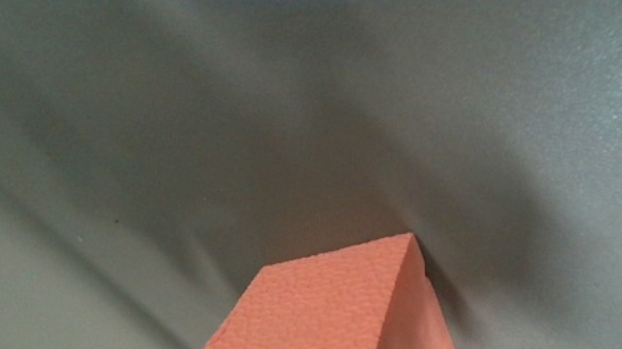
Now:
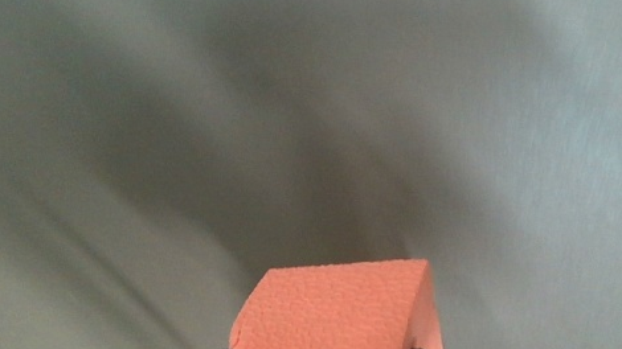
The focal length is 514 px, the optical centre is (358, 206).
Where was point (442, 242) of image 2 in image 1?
[549, 146]
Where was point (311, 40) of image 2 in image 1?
out of view
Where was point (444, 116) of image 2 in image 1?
out of view
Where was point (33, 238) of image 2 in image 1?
[28, 174]
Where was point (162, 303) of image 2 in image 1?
[185, 246]
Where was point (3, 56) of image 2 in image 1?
out of view
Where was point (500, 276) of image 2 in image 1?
out of view
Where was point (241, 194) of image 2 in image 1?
[271, 99]
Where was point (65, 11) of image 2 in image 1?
out of view
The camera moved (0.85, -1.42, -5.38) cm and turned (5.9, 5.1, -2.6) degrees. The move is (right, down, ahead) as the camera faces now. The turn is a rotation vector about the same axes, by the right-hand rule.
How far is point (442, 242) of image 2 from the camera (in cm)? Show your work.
Same point in image 1: (549, 146)
Lens distortion: small
Corrected for the turn = (549, 146) rotated by (-5.9, -5.1, 2.6) degrees = (499, 208)
Shift in x = 499 − 442 = 57 px
Pixels from centre = 499 − 358 = 141 px
Depth = (focal length × move right − pixels from centre × move ahead) ÷ shift = (514 × 0.85 − 141 × (-5.38)) ÷ 57 = (436.9 − (-758.58)) ÷ 57 = 1195.48 ÷ 57 = 21.0 cm
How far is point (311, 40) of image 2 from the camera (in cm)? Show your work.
Same point in image 1: out of view, so can't triangulate
Depth by eye ≈ 19.4 cm
